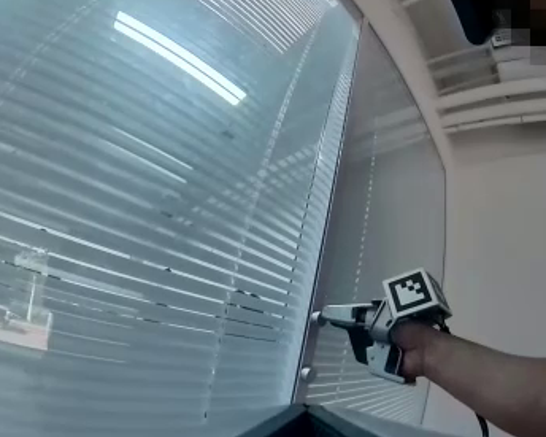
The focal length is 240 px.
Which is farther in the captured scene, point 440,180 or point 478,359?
point 440,180

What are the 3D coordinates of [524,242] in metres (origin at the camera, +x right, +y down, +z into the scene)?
(1.491, 0.039, 0.996)

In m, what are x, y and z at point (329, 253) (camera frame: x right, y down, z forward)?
(0.121, 0.073, 0.503)

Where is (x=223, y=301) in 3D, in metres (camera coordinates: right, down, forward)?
(-0.076, 0.118, 0.336)

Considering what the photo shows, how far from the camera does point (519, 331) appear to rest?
0.788 m

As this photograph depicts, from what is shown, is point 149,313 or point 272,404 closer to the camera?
point 149,313

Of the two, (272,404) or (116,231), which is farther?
(272,404)

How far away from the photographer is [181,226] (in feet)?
1.057

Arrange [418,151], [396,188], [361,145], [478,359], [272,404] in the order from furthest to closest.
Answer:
1. [418,151]
2. [396,188]
3. [361,145]
4. [272,404]
5. [478,359]

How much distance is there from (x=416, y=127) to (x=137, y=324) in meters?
1.397

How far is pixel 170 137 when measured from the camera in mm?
333

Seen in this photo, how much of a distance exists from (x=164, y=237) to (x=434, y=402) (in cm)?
147.7

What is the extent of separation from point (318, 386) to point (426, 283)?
12.61 inches

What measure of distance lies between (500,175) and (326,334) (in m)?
1.779

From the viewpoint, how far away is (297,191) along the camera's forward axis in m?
0.486

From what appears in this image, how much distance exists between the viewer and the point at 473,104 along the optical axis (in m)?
1.489

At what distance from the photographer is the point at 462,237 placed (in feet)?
4.122

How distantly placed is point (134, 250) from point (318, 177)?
15.48 inches

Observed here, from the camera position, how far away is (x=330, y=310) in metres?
0.376

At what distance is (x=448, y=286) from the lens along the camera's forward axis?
1161 mm

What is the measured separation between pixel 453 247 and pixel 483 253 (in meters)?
0.193

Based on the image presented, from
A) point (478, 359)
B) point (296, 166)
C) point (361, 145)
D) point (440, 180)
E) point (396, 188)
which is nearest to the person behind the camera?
point (478, 359)

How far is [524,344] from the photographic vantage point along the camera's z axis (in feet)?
2.417
